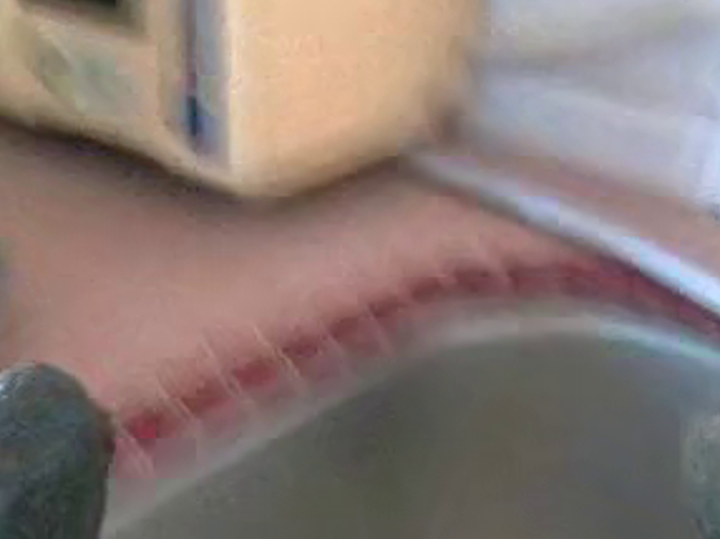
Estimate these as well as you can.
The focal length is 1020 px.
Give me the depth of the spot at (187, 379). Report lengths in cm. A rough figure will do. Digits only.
28
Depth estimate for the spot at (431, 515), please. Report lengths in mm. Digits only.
353
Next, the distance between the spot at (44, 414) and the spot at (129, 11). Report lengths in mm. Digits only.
277
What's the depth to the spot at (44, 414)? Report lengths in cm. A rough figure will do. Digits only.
9
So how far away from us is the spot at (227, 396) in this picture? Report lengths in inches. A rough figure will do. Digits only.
11
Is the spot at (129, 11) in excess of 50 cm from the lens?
Nope.
